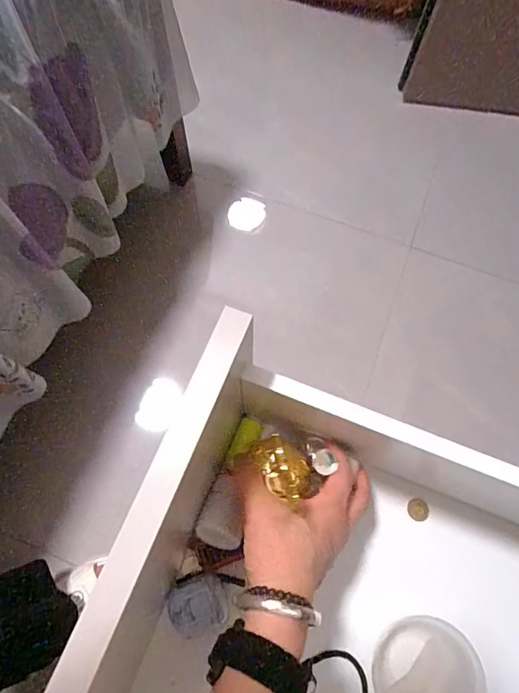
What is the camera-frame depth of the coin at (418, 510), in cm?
40.6
